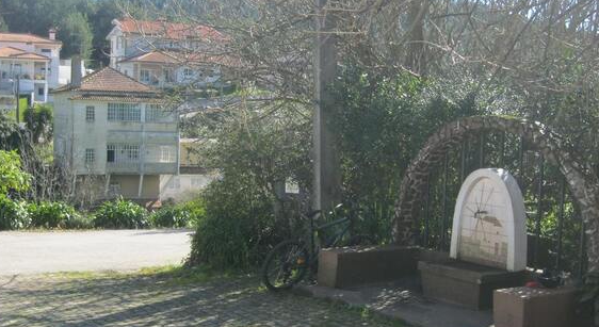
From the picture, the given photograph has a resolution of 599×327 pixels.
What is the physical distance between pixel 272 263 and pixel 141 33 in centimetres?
467

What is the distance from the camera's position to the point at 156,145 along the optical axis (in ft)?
182

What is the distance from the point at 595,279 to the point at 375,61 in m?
5.23

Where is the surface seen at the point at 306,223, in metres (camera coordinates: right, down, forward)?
(0.09, 0.79, 10.76)

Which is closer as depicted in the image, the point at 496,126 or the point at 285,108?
the point at 496,126

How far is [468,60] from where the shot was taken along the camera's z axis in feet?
27.2

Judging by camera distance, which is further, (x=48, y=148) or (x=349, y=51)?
(x=48, y=148)

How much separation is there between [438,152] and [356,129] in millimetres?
1626

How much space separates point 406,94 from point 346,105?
81 centimetres

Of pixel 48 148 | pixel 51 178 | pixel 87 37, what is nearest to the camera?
pixel 51 178

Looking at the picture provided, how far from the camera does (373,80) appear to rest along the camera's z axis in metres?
11.2

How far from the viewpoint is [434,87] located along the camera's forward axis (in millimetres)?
10192

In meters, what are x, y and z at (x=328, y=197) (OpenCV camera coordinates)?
(0.40, 0.47, 11.21)

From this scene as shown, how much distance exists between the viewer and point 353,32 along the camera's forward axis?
9.31 metres

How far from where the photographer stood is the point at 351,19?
10.2 metres

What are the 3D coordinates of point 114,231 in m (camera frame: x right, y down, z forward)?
(-4.81, 1.78, 21.22)

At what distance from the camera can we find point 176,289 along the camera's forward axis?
1025 cm

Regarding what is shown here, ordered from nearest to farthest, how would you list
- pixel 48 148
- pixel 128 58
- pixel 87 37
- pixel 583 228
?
1. pixel 583 228
2. pixel 128 58
3. pixel 48 148
4. pixel 87 37

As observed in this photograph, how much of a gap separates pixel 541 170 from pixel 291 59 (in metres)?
4.87

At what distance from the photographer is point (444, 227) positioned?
9895 mm

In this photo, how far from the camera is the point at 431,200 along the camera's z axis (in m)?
10.1

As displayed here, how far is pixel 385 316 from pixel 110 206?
16.3 m

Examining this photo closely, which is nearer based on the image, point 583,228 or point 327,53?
point 583,228
